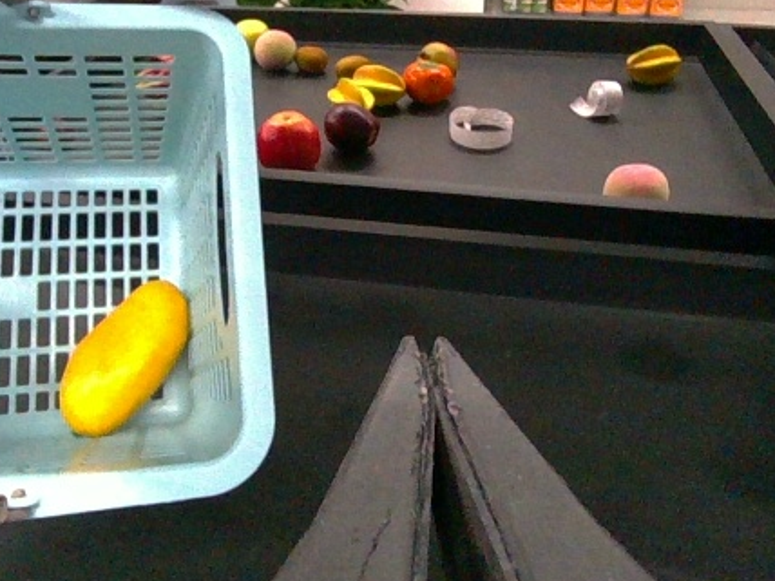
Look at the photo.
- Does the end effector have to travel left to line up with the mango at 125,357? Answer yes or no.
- Yes
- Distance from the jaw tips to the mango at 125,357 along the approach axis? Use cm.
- 30.3 centimeters
